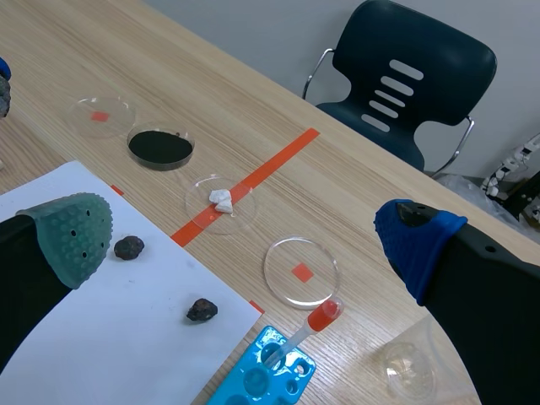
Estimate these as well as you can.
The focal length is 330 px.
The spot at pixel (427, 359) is 6.4 cm above the table.
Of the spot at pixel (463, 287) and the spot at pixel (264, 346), the spot at pixel (264, 346) is lower.
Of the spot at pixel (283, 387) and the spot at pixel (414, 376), the spot at pixel (414, 376) is lower.
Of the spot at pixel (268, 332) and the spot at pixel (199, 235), the spot at pixel (268, 332) is higher.
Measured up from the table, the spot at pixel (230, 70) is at 0.0 cm.
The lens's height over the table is 33.5 cm.
